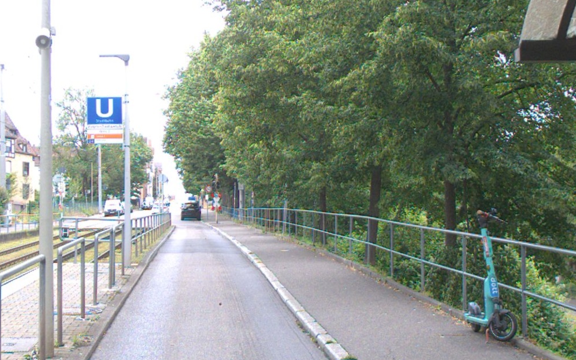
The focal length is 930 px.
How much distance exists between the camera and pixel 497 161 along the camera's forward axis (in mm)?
13418

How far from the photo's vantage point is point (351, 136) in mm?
14897

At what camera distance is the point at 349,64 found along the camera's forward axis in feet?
48.6

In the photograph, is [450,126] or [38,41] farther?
[450,126]

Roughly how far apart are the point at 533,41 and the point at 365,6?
8164 mm

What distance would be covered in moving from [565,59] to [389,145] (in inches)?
343

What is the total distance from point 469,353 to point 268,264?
1091 centimetres

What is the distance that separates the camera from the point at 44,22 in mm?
8441

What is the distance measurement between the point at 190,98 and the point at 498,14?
2055 inches

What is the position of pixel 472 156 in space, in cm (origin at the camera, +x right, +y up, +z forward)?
(286, 35, 1480)

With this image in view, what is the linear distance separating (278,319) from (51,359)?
4.20 m

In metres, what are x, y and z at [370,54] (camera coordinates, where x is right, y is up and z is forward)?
(1.26, 1.86, 14.64)

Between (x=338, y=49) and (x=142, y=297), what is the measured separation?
4730mm

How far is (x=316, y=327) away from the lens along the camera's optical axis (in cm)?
1081

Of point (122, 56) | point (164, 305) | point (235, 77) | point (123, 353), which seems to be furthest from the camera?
point (235, 77)

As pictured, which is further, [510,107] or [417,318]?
[510,107]

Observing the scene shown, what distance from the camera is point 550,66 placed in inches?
241

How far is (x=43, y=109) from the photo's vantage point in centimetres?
835

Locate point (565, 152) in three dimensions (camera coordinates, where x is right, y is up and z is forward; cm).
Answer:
(432, 41, 1494)

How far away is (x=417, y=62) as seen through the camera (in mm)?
13036

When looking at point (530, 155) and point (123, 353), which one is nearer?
point (123, 353)

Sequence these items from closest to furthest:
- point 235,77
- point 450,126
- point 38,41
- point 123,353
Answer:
point 38,41 < point 123,353 < point 450,126 < point 235,77

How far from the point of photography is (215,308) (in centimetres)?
1277
